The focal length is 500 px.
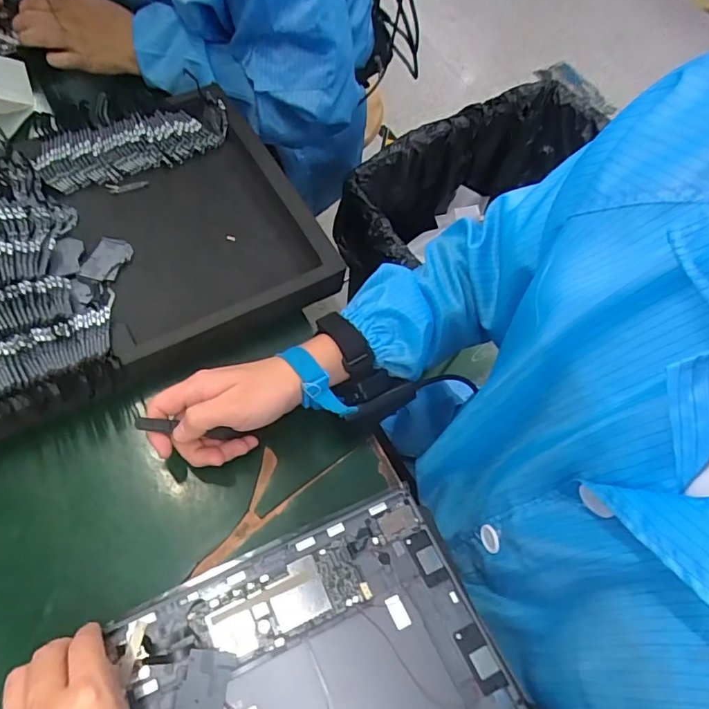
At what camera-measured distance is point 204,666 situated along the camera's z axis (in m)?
0.316

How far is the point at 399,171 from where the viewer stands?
0.837m

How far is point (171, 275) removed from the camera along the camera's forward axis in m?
0.468

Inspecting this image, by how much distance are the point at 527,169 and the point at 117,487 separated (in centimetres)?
92.5

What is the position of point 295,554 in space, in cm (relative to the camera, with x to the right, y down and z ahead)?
(-4.6, 14.8, 36.8)

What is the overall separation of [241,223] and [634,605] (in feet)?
1.461

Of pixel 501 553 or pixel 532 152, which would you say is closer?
pixel 501 553

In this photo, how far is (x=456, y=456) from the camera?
41.4cm

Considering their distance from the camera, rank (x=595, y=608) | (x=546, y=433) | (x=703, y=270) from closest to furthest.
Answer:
(x=703, y=270) < (x=595, y=608) < (x=546, y=433)

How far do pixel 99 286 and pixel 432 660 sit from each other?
0.416 meters

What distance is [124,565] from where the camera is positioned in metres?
0.365

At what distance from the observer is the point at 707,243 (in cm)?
23.6

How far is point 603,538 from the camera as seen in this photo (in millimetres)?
273

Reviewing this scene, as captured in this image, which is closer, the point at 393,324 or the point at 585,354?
the point at 585,354

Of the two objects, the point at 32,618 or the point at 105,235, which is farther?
the point at 105,235

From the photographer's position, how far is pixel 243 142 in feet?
1.803

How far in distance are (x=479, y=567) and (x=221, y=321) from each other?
0.951 ft

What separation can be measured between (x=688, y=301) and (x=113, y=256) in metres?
0.449

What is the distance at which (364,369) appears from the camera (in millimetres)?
426

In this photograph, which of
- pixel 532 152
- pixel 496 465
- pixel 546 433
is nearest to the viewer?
pixel 546 433

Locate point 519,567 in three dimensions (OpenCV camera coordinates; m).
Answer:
(0.104, 0.137, 0.338)

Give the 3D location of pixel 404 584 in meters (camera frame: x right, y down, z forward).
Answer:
(0.034, 0.168, 0.373)

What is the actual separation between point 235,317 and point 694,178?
1.070ft
